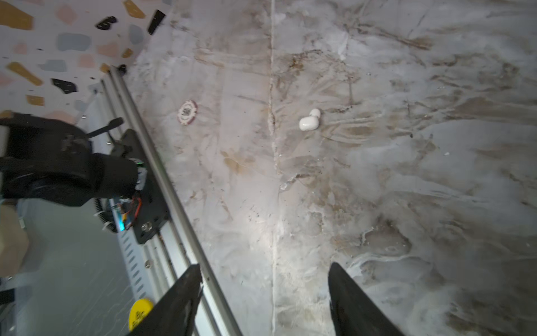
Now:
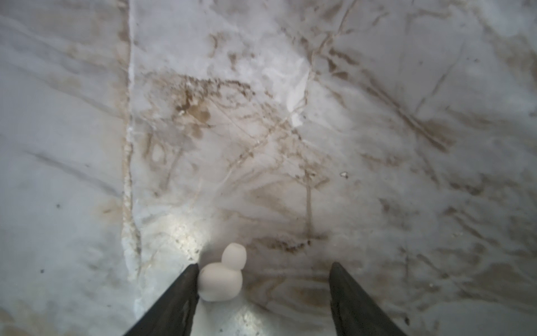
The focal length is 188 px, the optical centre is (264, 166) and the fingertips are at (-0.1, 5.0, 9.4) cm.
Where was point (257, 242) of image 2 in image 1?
[325, 111]
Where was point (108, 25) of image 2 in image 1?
[264, 45]
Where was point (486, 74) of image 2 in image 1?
[451, 7]
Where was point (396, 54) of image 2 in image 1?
[394, 15]
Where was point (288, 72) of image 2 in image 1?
[338, 39]
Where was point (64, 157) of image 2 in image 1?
[247, 94]
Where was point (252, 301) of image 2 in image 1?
[323, 136]
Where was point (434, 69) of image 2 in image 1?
[417, 14]
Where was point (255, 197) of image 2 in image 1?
[324, 92]
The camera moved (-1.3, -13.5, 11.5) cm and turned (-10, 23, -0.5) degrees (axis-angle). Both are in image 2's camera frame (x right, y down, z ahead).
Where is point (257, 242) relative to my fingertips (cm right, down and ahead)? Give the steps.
In image 1: (325, 111)
Lens distortion: small
With the camera's turn undone = (325, 111) rotated by (10, -23, 0.5) degrees = (249, 77)
Shift in y = 77 - 242 = -165 px
Pixels from centre = 77 - 166 = -89 px
Depth = (focal length * move down - pixels from centre * move ahead) / shift = (188 * (-13.5) - (-89) * 11.5) / (-165) = (-2538 - (-1023.5)) / (-165) = -1514.5 / (-165) = 9.2 cm
Right of the camera ≈ -0.4 cm
Down from the camera ≈ 3.5 cm
From the fingertips = (right, down, depth) - fingertips = (-0.4, 3.5, 9.2) - (-0.1, 5.0, 9.4) = (-0.3, -1.5, -0.2) cm
If I closed now, would that point be between the fingertips? maybe
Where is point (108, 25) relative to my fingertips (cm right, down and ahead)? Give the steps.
In image 1: (264, 45)
Lens distortion: small
With the camera's turn undone = (264, 45) rotated by (10, -23, 0.5) degrees = (179, -24)
Shift in x = 179 - 108 = 71 px
Pixels from centre = 179 - 264 = -85 px
Depth = (focal length * move right - pixels from centre * move ahead) / shift = (188 * (-1.3) - (-85) * 11.5) / 71 = (-244.4 - (-977.5)) / 71 = 733.1 / 71 = 10.3 cm
Right of the camera ≈ -8.6 cm
Down from the camera ≈ -7.2 cm
From the fingertips = (right, down, depth) - fingertips = (-8.6, -7.2, 10.3) - (-0.1, 5.0, 9.4) = (-8.5, -12.2, 0.9) cm
If I closed now, would that point be between the fingertips? no
